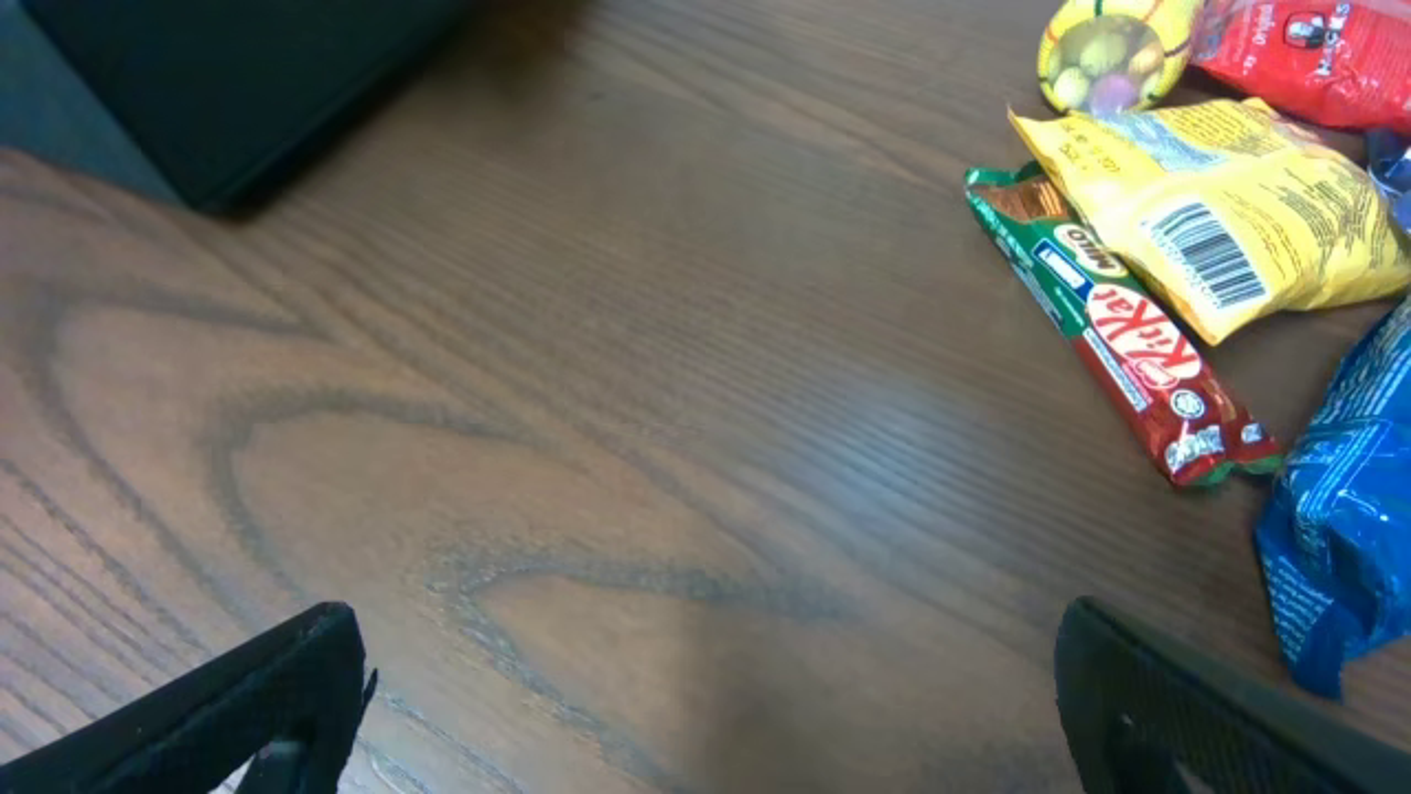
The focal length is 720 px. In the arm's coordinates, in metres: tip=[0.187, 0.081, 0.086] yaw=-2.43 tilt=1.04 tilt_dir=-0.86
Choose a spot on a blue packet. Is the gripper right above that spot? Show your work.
Blue packet: pixel (1334, 521)
Going straight down, the gripper lands at: (696, 764)
Offset right in the picture ≈ 0.154 m
Offset up in the picture ≈ 0.048 m
Picture right, in the arm's axes = (cos(yaw), sin(yaw)) = (cos(-2.43), sin(-2.43)) = (-0.757, -0.653)
Picture up, in the arm's axes = (-sin(yaw), cos(yaw)) = (0.653, -0.757)
Move = offset right × picture right + offset up × picture up = 0.154 × (-0.757, -0.653) + 0.048 × (0.653, -0.757) = (-0.085, -0.137) m
Goal = tip + move = (0.187, 0.081) + (-0.085, -0.137) = (0.102, -0.056) m
Distance to move = √((-0.085)² + (-0.137)²) = 0.161 m
Lined up (within 0.02 m)? 0.161 ≥ 0.02, so no
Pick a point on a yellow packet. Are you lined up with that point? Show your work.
Yellow packet: pixel (1237, 210)
Going straight down, the gripper lands at: (696, 764)
Offset right in the picture ≈ 0.171 m
Offset up in the picture ≈ 0.154 m
Picture right, in the arm's axes = (cos(yaw), sin(yaw)) = (cos(-2.43), sin(-2.43)) = (-0.757, -0.653)
Picture up, in the arm's axes = (-sin(yaw), cos(yaw)) = (0.653, -0.757)
Move = offset right × picture right + offset up × picture up = 0.171 × (-0.757, -0.653) + 0.154 × (0.653, -0.757) = (-0.029, -0.228) m
Goal = tip + move = (0.187, 0.081) + (-0.029, -0.228) = (0.158, -0.147) m
Distance to move = √((-0.029)² + (-0.228)²) = 0.230 m
Lined up (within 0.02 m)? 0.230 ≥ 0.02, so no
